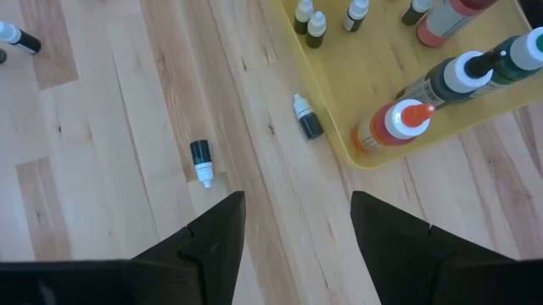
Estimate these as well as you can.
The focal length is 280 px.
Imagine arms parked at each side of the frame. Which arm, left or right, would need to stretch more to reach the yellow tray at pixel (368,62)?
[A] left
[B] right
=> [A] left
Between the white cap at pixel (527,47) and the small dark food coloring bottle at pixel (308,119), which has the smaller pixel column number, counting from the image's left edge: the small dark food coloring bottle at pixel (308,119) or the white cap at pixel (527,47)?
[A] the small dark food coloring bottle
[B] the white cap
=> [A] the small dark food coloring bottle
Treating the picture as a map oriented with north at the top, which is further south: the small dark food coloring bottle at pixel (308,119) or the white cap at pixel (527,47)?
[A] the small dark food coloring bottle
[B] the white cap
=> [A] the small dark food coloring bottle
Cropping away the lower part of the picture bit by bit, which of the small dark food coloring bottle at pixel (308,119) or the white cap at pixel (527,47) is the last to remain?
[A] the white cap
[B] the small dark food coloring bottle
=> [A] the white cap
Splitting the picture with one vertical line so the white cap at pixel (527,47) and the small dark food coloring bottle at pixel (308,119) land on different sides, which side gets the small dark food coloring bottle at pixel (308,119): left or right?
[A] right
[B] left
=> [B] left
